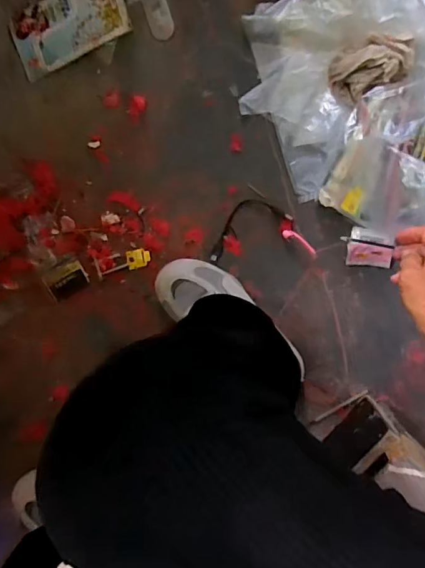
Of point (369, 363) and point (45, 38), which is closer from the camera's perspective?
point (369, 363)

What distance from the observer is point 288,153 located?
24.66 inches

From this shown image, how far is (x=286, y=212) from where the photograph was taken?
634 millimetres

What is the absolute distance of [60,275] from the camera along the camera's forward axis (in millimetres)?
690

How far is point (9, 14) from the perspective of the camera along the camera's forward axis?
708mm

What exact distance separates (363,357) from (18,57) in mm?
693

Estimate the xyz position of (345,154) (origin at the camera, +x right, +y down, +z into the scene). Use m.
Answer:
(0.179, -0.174, 0.584)

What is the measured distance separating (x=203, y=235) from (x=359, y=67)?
1.003ft

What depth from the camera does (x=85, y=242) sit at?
67.3 cm

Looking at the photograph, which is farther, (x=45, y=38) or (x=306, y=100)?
(x=45, y=38)

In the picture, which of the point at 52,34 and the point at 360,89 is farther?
the point at 52,34

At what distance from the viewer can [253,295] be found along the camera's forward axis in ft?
2.093

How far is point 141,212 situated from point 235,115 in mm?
195

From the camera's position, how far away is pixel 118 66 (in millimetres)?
666

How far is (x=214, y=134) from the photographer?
0.637 m

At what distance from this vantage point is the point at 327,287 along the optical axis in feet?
2.048

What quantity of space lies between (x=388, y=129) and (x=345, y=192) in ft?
0.307

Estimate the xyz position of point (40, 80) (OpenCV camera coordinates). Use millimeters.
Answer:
(-263, -311, 690)

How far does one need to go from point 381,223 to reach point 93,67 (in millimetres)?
483

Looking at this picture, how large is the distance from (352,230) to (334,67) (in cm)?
22.0

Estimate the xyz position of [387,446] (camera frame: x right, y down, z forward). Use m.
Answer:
(0.185, 0.172, 0.452)
